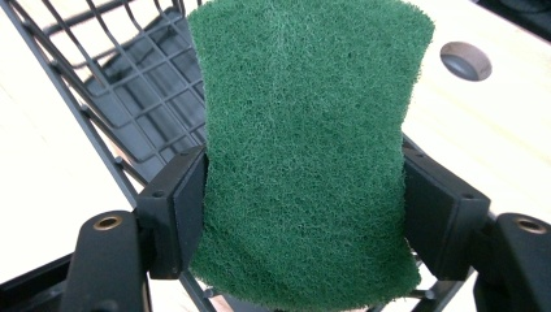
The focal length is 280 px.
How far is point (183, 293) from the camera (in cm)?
16.9
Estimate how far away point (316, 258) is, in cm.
8.4
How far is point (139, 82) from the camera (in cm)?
19.9
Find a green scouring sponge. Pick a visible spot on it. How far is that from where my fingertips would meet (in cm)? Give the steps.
Where the fingertips would meet: at (297, 172), depth: about 11.2 cm
Green scouring sponge: at (311, 61), depth: about 8.2 cm
Forward = object depth - fingertip depth = 8.2 - 11.2 = -3.0 cm
Right of the fingertips: about 0.2 cm
Down from the fingertips: about -3.4 cm
Total distance = sqrt(forward^2 + right^2 + down^2) = sqrt((-3.0)^2 + 0.2^2 + (-3.4)^2) = 4.5 cm
